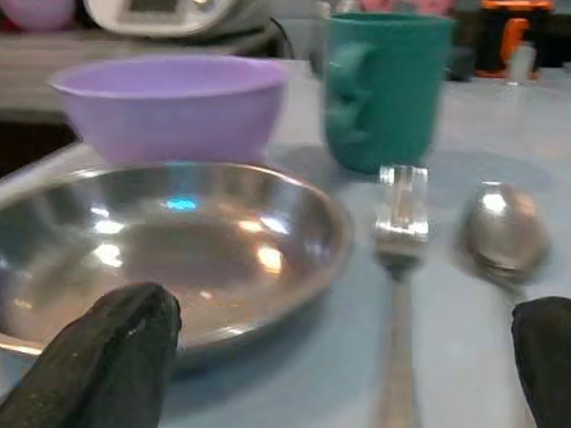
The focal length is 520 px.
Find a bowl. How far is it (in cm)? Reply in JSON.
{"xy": [168, 107], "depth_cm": 25.9}
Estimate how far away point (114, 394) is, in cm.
6.9
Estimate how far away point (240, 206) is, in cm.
25.9
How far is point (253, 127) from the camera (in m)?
0.294
